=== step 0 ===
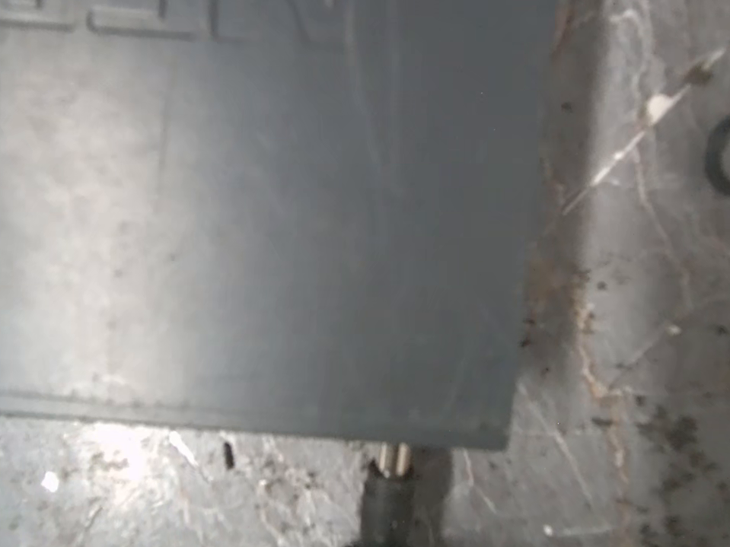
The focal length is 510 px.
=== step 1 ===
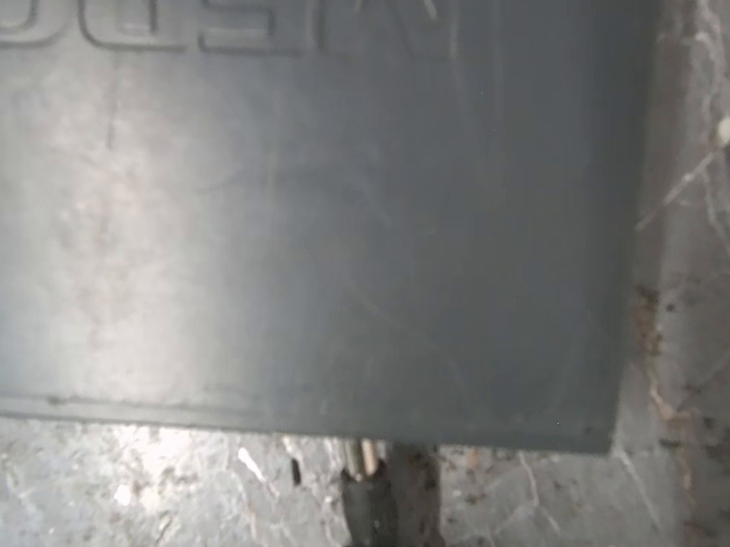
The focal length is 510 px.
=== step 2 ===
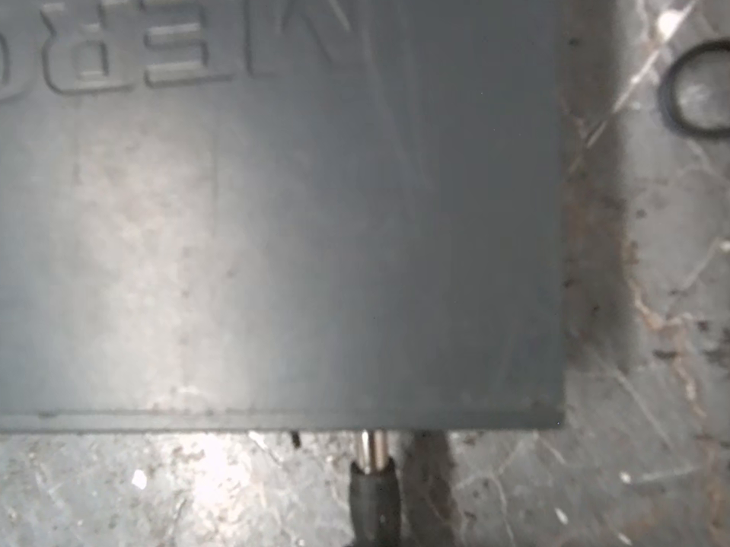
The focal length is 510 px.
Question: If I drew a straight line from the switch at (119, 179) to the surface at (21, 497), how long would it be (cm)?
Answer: Approx. 7.5 cm.

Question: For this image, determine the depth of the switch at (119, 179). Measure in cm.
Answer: Approx. 7.8 cm.

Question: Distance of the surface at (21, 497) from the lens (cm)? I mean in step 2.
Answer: Approx. 11.0 cm.

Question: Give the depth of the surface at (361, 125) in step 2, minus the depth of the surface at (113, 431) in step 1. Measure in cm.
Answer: -2.7 cm.

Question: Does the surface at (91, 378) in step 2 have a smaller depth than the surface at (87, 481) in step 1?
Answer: Yes.

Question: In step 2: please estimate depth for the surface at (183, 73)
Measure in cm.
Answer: Approx. 7.5 cm.

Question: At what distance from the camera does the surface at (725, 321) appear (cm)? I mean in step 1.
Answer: Approx. 8.8 cm.

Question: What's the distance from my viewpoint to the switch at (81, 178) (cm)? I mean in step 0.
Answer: Approx. 6.9 cm.

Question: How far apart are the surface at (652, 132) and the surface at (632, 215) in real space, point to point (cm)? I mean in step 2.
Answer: Approx. 1.3 cm.

